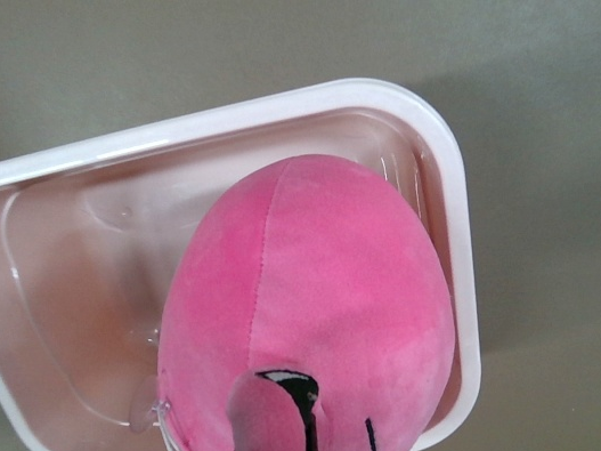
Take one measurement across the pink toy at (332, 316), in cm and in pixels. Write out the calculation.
True size: about 14.5 cm
Edge pixels: (166, 427), (433, 250)
Apparent size = sqrt((433 - 166)^2 + (427 - 250)^2) = 320 px
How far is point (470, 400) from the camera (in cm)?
28.0
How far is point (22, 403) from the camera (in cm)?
31.5
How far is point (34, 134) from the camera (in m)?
0.38
